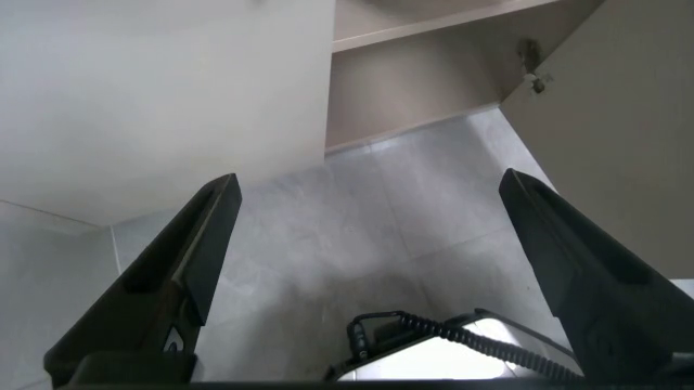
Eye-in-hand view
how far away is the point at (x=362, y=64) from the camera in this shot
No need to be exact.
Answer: approx. 68 cm
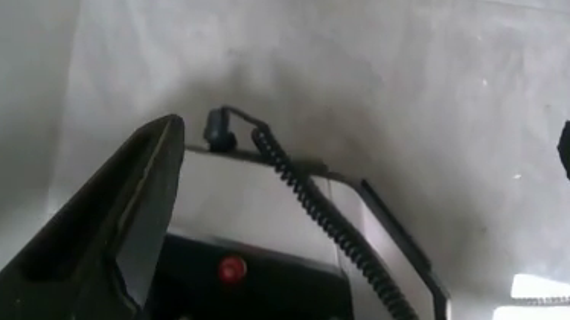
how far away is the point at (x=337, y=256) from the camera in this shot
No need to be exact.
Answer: approx. 51 cm
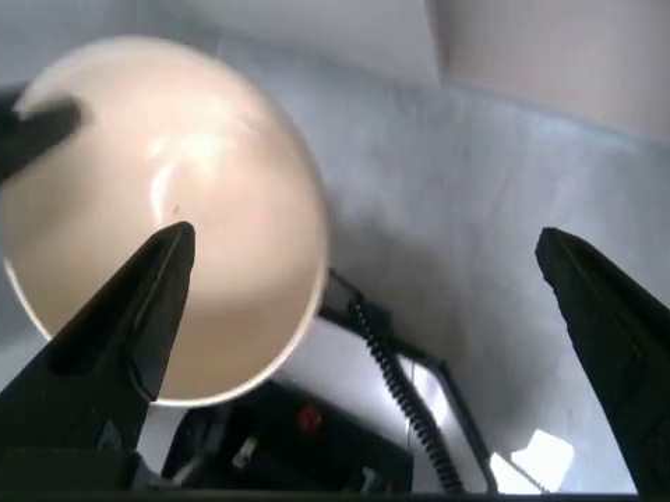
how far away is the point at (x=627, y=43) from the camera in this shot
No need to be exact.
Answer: approx. 53 cm
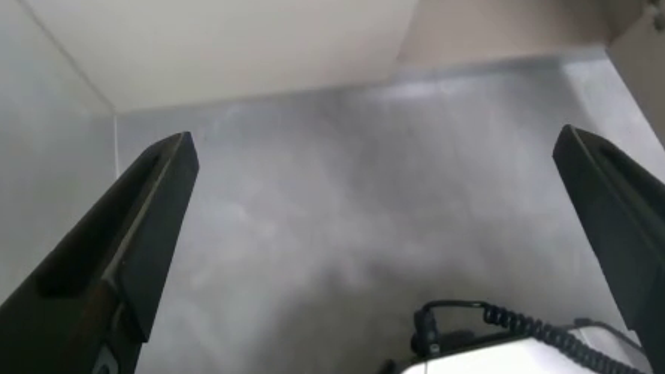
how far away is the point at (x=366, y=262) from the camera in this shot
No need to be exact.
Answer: approx. 77 cm
